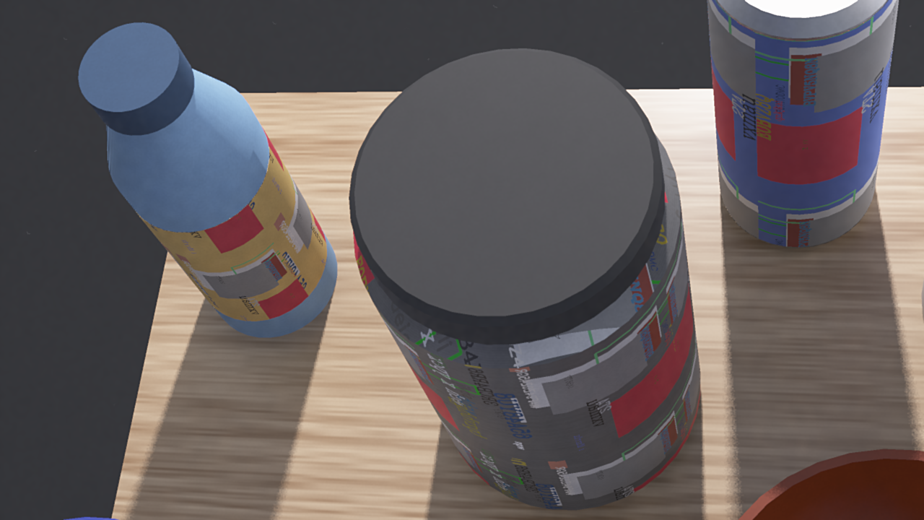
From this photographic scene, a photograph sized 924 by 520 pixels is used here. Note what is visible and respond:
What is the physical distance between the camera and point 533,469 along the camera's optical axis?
17.53 inches

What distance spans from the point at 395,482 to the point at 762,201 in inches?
6.04

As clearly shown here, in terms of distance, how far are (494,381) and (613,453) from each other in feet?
0.245

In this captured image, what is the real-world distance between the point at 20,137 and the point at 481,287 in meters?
1.297

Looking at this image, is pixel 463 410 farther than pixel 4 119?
No

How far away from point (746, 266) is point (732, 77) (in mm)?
99

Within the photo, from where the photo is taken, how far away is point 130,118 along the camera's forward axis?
16.50 inches

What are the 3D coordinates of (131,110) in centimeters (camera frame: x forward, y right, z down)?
(41.6, -9.2, -4.2)

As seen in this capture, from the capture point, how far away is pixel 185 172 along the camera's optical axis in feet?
1.446

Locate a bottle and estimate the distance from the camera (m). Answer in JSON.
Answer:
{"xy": [208, 183], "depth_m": 0.446}

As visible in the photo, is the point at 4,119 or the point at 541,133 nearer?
the point at 541,133

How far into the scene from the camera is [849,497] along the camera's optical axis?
452 millimetres

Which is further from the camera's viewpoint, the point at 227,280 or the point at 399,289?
the point at 227,280

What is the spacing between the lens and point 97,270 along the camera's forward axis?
1474 millimetres

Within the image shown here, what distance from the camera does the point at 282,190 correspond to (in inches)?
18.94

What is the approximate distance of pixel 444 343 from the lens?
1.234 feet

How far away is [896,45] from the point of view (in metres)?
1.419

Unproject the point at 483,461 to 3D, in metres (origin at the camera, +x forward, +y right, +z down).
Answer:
(0.460, 0.007, 0.062)
